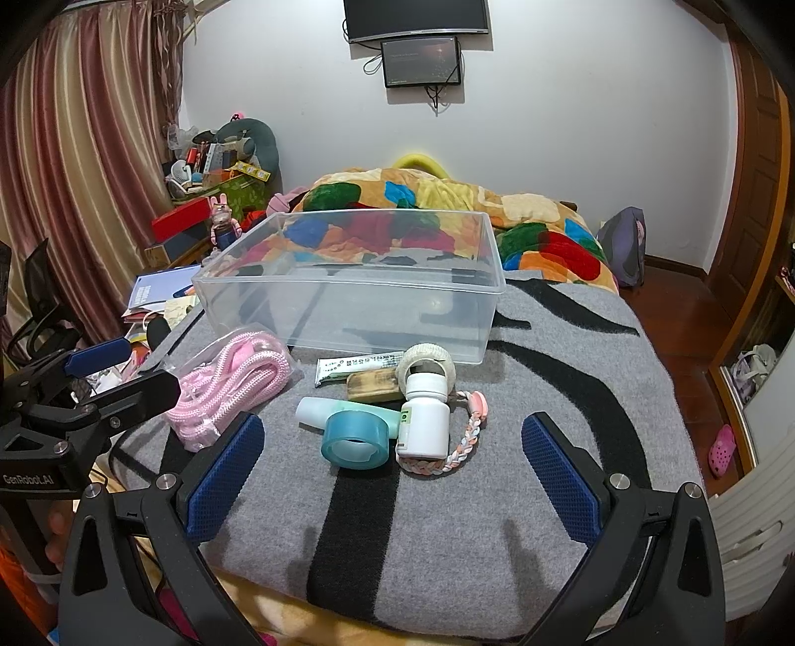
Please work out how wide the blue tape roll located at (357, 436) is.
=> approximately 0.036 metres
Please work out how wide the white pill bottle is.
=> approximately 0.028 metres
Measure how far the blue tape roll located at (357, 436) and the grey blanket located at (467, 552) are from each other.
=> approximately 0.089 metres
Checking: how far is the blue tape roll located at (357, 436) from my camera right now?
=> approximately 0.154 metres
